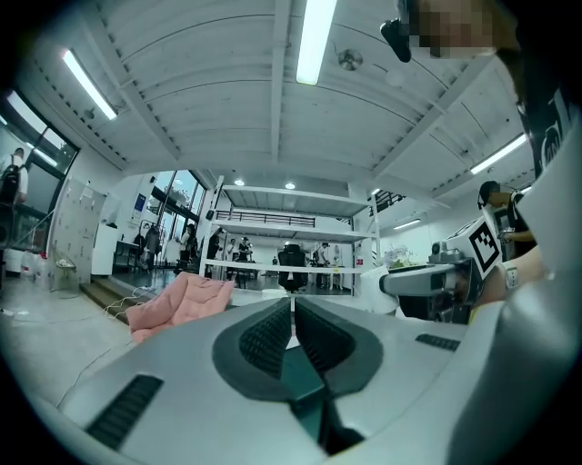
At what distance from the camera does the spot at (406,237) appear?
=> The spot at (406,237) sits 178 inches from the camera.
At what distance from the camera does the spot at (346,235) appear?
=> The spot at (346,235) sits 63 inches from the camera.
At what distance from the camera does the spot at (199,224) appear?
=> The spot at (199,224) sits 263 inches from the camera.
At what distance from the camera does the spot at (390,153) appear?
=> The spot at (390,153) sits 73 inches from the camera.
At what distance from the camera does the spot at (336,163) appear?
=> The spot at (336,163) sits 94 inches from the camera.
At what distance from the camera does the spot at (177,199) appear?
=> The spot at (177,199) sits 186 inches from the camera.
